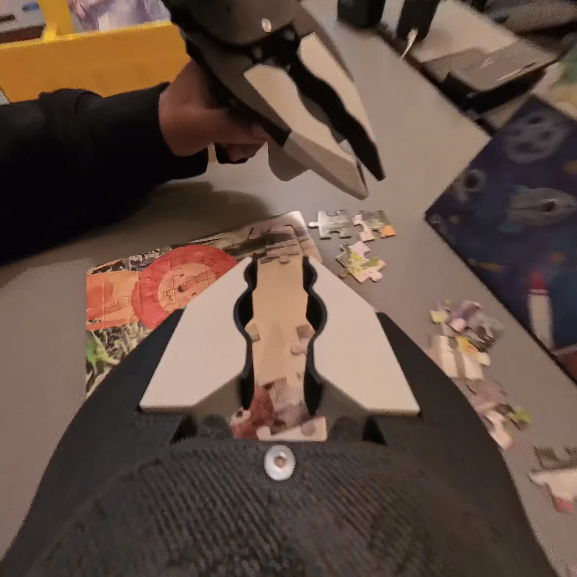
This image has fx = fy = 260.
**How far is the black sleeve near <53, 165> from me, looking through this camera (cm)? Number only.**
21.2

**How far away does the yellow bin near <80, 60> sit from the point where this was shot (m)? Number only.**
0.249

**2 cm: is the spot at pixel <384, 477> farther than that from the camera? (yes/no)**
yes

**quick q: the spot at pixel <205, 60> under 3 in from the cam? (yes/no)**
no

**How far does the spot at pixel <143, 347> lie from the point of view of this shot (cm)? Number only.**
7.8

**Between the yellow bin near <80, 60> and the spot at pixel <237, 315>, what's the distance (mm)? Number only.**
343

